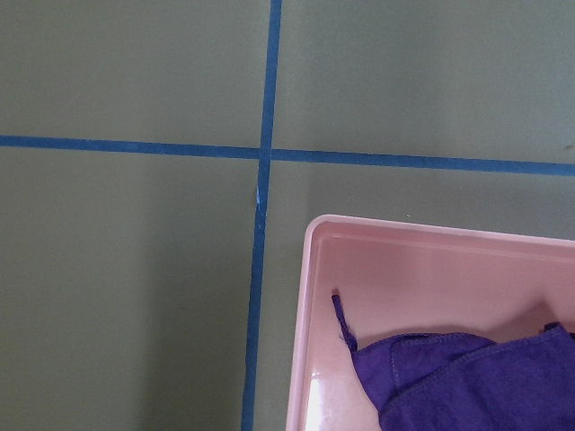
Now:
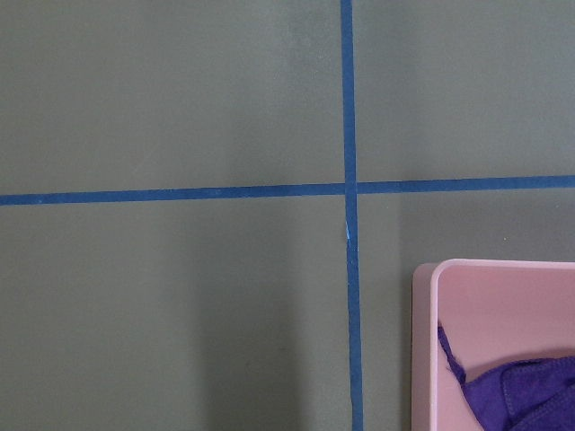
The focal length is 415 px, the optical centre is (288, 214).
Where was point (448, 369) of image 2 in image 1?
[341, 338]
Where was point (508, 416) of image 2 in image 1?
[393, 387]
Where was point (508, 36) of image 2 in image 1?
[429, 20]
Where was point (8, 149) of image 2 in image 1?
out of view
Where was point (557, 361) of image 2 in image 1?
[444, 336]
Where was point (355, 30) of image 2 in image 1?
[284, 0]
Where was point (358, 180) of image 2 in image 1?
[272, 146]
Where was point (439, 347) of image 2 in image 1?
[334, 316]
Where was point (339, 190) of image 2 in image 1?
[253, 155]
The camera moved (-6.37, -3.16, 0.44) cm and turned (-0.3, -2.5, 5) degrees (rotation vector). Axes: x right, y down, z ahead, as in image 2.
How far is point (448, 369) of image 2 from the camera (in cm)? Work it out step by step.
In image 1: (341, 338)
Lens distortion: small
Corrected for the turn = (341, 338) rotated by (0.3, 2.5, -5) degrees = (370, 331)
Parallax in x = 370 - 448 = -78 px
Pixels from centre = 370 - 288 = 82 px
Depth = (focal length * move right - pixels from centre * move ahead) / parallax = (415 * (-6.37) - 82 * 0.44) / (-78) = (-2643.55 - 36.08) / (-78) = -2679.63 / (-78) = 34.4 cm
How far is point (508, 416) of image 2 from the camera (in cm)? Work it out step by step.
In image 1: (393, 387)
Lens distortion: small
Corrected for the turn = (393, 387) rotated by (0.3, 2.5, -5) degrees = (427, 376)
Parallax in x = 427 - 508 = -81 px
Pixels from centre = 427 - 288 = 139 px
Depth = (focal length * move right - pixels from centre * move ahead) / parallax = (415 * (-6.37) - 139 * 0.44) / (-81) = (-2643.55 - 61.16) / (-81) = -2704.71 / (-81) = 33.4 cm
